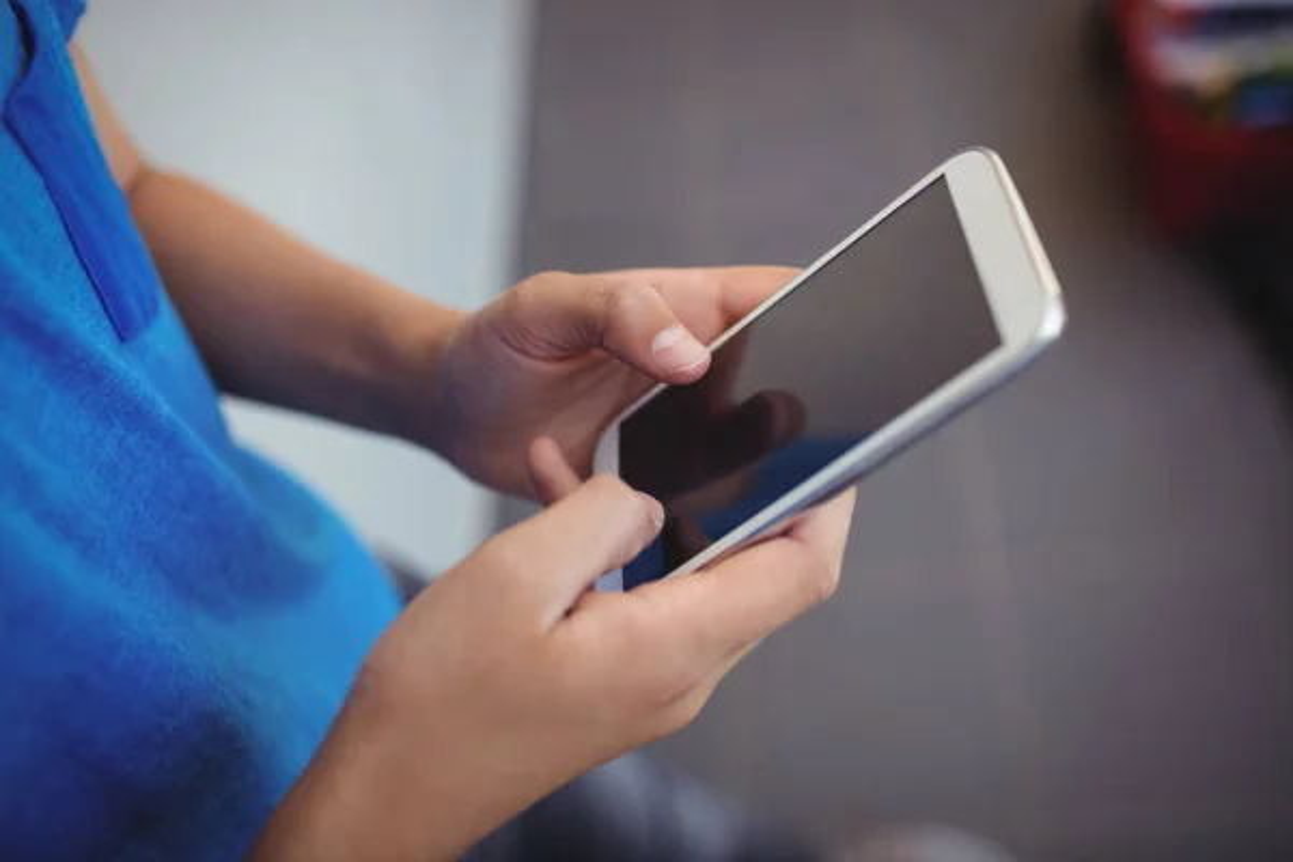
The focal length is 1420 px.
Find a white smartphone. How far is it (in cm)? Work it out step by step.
Pixel: (841, 369)
Endpoints: (604, 580), (1031, 223)
Span in the image = sqrt((1031 - 604)**2 + (580 - 223)**2) = 557 px
Physical span ~ 12.5 cm
Distance = focal length * physical span / span in the image = 1420 * 12.5 / 557 = 31.9 cm
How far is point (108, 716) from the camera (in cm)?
26.4
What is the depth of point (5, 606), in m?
0.246
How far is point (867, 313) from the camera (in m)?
0.326
